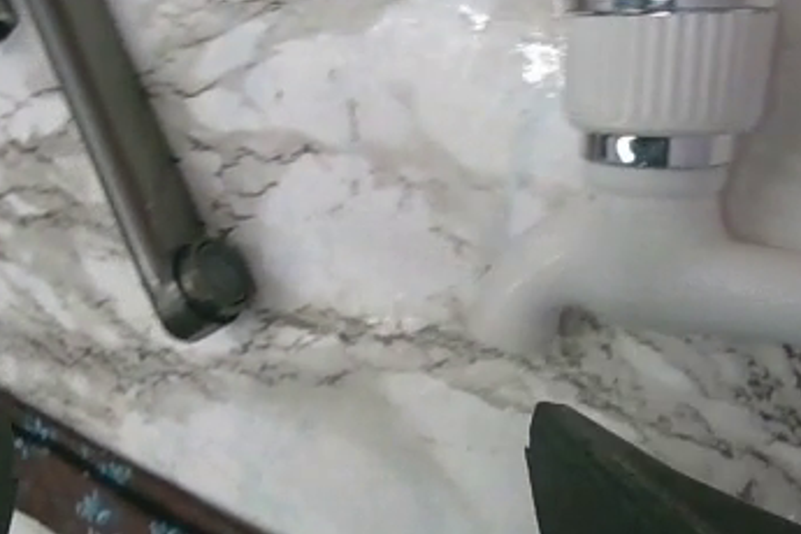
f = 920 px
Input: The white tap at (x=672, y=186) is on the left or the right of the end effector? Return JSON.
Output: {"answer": "right"}
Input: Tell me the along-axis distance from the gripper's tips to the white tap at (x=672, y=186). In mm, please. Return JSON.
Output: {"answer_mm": 50}
